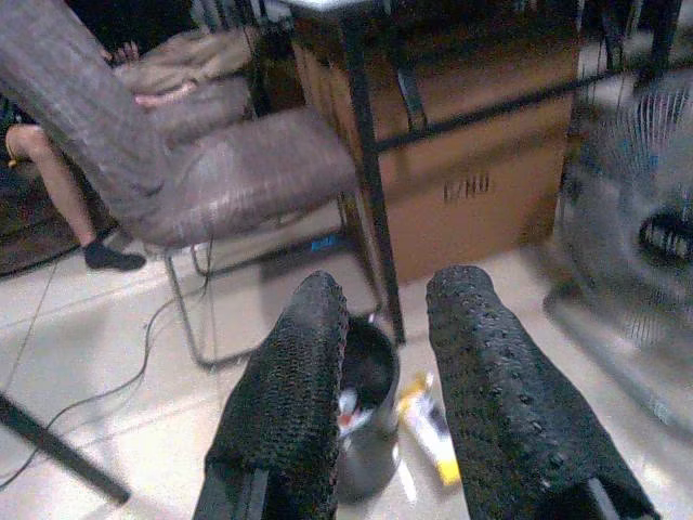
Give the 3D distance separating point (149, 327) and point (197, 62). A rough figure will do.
About 34 inches.
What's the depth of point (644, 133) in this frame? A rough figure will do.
27 inches or so.
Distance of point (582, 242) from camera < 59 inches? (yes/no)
Yes
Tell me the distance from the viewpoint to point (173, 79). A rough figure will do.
Estimated at 53 inches.
